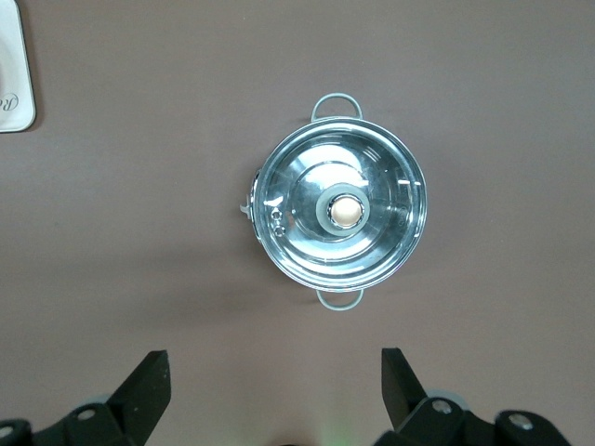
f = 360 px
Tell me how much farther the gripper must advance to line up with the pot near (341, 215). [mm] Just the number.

288

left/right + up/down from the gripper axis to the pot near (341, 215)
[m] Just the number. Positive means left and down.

-0.065, -0.038

